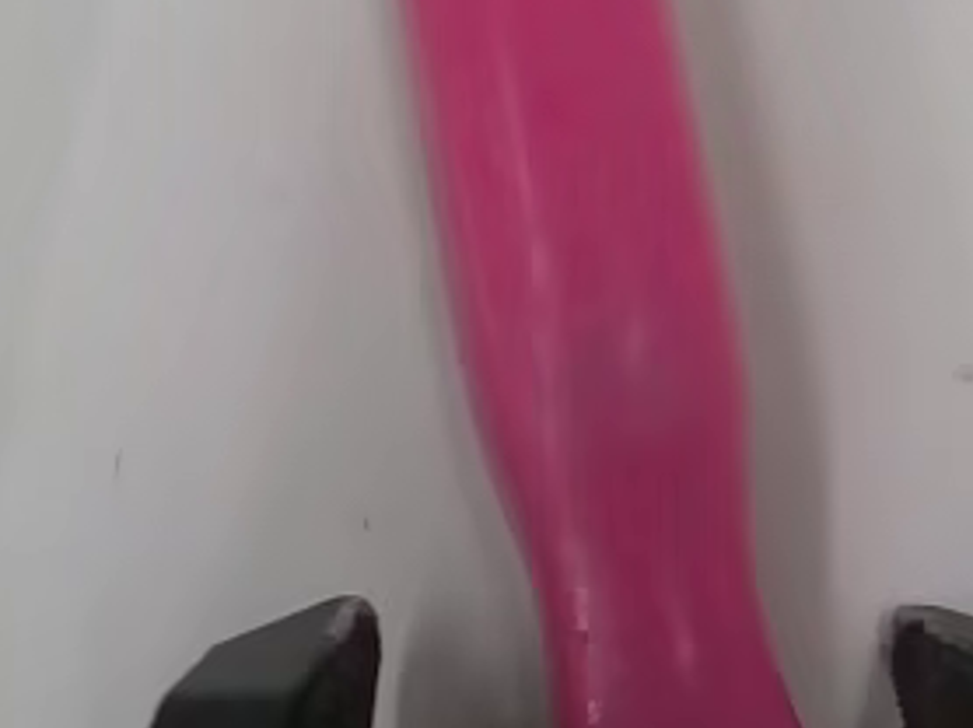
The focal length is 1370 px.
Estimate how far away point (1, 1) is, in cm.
12.7
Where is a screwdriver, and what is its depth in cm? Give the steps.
Location: (589, 320)
Edges: (521, 553), (748, 511)
Size in the image = √((748 - 521)² + (553 - 511)²) = 231 px
Physical size ≈ 1.6 cm
Depth = focal length × physical size / size in the image = 1370 × 1.6 / 231 = 9.5 cm
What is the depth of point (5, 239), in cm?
12.2
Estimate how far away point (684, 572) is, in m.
0.09
